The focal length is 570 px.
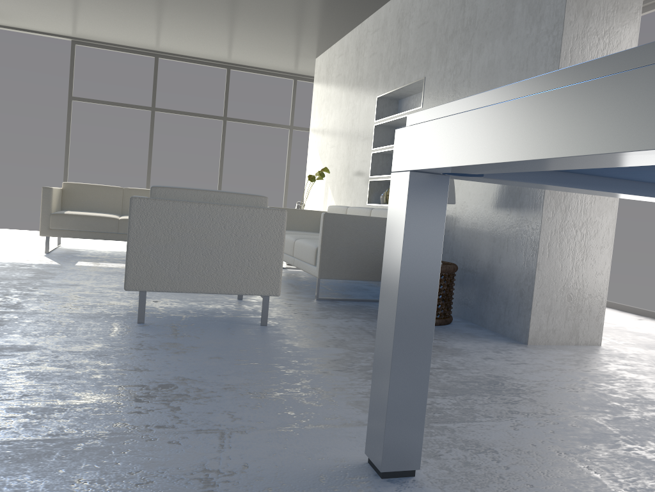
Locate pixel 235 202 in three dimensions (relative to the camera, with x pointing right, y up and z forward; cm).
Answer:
(-46, 21, 282)

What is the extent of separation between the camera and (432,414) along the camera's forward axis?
5.87 ft

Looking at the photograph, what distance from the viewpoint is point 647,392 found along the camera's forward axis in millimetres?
2268

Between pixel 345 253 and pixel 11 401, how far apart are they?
8.04ft

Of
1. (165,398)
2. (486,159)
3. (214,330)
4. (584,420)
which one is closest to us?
(486,159)

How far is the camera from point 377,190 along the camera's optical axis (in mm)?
5244

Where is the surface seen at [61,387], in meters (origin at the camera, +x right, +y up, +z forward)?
(-0.82, -0.43, 1.74)

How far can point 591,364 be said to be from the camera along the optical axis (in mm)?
2656

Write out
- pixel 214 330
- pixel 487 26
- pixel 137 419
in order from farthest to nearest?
pixel 487 26, pixel 214 330, pixel 137 419

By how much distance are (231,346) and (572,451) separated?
1377mm

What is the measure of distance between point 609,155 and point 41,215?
5.18 metres

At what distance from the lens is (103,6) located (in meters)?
5.90

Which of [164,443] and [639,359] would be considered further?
[639,359]

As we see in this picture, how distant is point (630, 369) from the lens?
104 inches

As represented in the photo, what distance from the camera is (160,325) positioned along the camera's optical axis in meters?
2.67

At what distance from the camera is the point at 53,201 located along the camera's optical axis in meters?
5.11

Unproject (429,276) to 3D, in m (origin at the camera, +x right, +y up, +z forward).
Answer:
(0.24, -0.07, 1.31)

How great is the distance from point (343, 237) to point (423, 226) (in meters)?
2.49

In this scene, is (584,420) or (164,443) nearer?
(164,443)

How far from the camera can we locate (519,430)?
67.8 inches

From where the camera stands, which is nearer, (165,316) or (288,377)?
(288,377)

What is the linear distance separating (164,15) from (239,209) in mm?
4173

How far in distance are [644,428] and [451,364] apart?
781 mm
